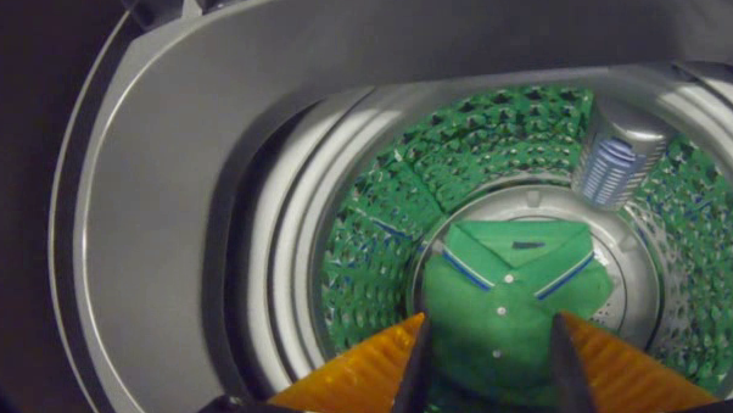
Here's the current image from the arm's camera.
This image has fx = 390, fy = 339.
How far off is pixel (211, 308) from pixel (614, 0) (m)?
Estimated: 0.228 meters.
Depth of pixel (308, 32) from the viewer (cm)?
Looks like 14.3 centimeters.
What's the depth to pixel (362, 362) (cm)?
Pixel (362, 362) sits about 12.5 centimeters away.
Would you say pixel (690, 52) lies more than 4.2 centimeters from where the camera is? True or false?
True.
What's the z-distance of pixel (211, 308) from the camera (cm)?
The depth is 17.3 centimeters.
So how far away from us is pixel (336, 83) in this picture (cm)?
Around 16.2 centimeters.
